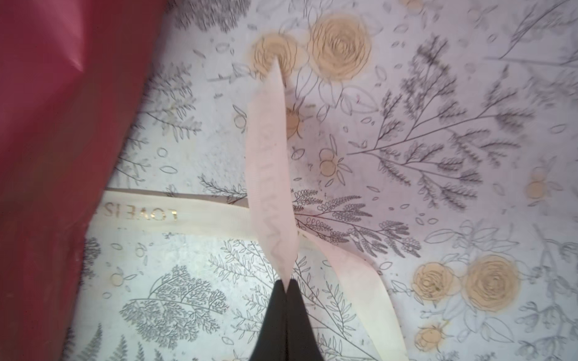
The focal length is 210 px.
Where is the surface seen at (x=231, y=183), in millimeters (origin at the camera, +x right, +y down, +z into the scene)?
(-39, 2, 139)

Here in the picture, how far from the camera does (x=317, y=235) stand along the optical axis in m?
0.14

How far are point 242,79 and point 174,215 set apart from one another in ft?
0.31

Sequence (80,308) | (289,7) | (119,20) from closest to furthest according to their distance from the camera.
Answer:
(119,20) → (289,7) → (80,308)

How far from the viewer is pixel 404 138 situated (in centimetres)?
13.6

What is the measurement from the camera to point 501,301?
0.15 m

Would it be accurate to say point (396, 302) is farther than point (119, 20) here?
Yes

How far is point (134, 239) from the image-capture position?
0.14m

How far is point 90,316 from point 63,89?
5.94 inches

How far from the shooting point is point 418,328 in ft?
0.50

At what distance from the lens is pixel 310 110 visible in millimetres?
133

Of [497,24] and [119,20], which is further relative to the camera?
[497,24]

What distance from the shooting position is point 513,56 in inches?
5.13

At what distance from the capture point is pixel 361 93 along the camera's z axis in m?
0.13

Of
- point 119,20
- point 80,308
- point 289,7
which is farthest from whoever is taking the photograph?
point 80,308

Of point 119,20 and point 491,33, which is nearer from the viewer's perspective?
point 119,20

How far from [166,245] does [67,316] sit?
0.08 meters

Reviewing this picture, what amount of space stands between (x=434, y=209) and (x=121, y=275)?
219 mm

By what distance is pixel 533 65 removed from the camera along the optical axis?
0.13 m

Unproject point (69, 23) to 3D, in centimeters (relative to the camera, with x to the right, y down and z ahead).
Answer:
(-8.3, -5.5, 7.5)

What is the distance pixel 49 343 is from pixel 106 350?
0.109 feet

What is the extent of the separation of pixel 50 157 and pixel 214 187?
0.07m

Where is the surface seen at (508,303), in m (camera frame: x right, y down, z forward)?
(0.153, 0.080, 0.149)
